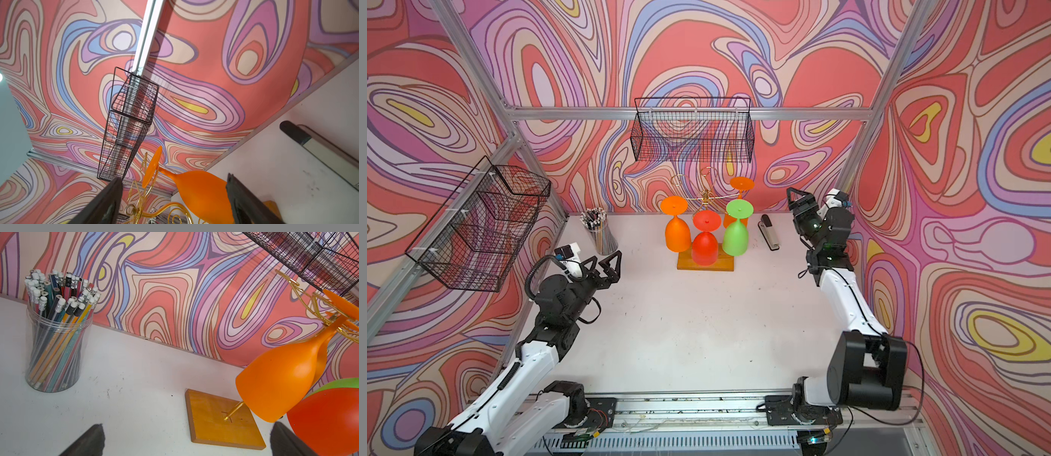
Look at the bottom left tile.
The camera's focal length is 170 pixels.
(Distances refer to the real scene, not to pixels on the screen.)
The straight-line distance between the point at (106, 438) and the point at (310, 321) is 81.5cm.
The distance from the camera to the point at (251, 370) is 26.0cm.
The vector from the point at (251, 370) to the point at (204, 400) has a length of 21.7cm.
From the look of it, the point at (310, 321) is 69.1cm from the camera.
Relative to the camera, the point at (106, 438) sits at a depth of 30.3cm.
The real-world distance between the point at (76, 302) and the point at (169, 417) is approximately 28.7cm.
